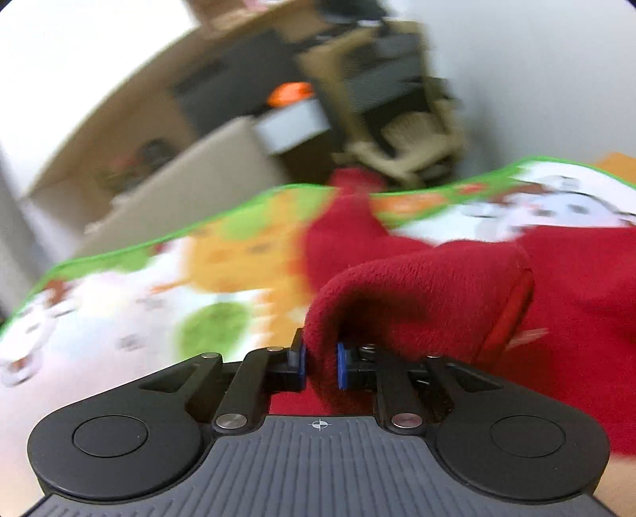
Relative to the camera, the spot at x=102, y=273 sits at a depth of 0.438 m.
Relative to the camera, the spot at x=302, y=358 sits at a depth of 0.102 m.
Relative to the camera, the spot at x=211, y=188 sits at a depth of 1.183 m.
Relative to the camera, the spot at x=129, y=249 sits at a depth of 0.508 m.
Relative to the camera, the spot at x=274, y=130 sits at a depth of 1.179 m.
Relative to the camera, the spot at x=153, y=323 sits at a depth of 0.390 m.
